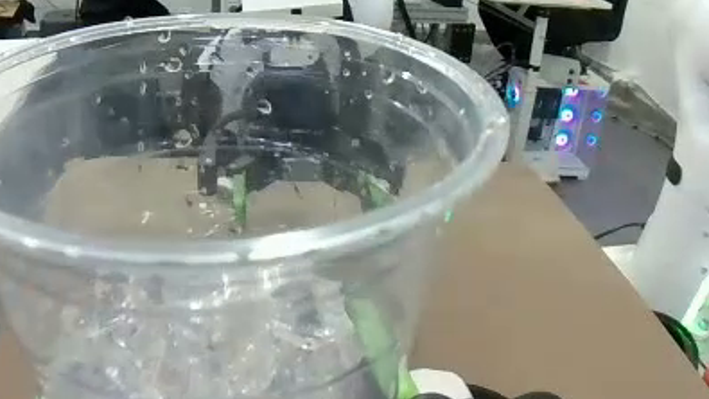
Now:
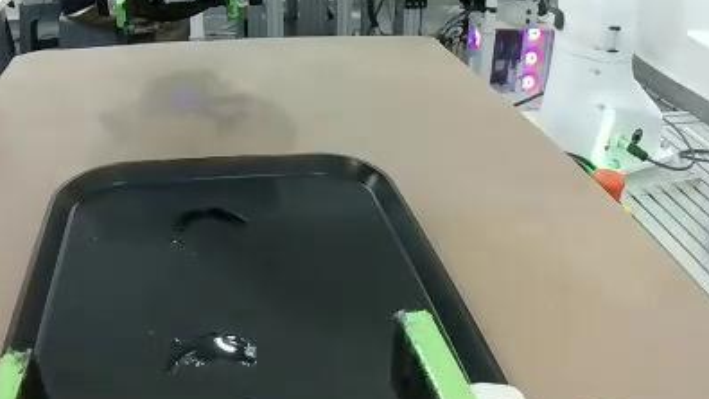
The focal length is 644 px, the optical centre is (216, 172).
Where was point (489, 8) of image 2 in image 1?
[532, 65]
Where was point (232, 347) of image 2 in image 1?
out of view
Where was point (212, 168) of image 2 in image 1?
out of view
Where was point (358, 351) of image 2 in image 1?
out of view
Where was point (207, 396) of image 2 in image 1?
out of view
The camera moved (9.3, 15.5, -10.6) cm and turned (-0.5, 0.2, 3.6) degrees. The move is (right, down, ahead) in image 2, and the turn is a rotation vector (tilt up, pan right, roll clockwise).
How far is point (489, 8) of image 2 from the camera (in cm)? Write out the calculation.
Match in image 1: (532, 65)
Lens distortion: too large to triangulate
Depth ≈ 247.2 cm
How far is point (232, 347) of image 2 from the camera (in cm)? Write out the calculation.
Match in image 1: out of view, so can't triangulate
Depth ≈ 36.3 cm
